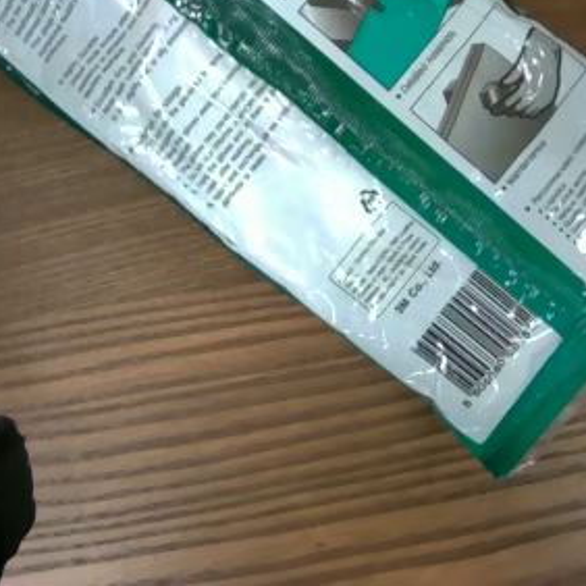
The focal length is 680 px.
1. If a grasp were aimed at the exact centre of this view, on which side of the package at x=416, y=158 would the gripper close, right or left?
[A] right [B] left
B
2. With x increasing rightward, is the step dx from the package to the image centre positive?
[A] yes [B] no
B
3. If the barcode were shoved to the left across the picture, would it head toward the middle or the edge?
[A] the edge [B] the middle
B
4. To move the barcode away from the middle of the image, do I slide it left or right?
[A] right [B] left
A
